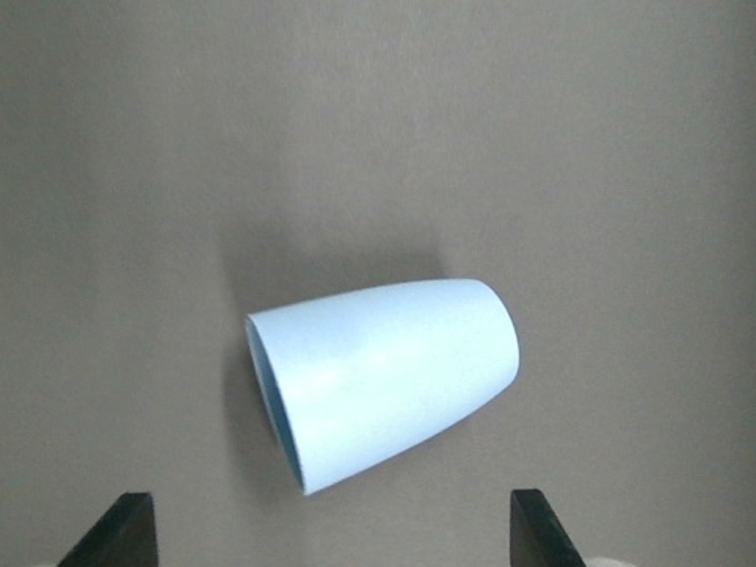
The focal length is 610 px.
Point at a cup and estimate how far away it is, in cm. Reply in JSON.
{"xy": [366, 371], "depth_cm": 23.2}
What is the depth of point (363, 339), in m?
0.24
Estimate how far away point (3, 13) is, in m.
0.28
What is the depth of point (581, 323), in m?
0.33
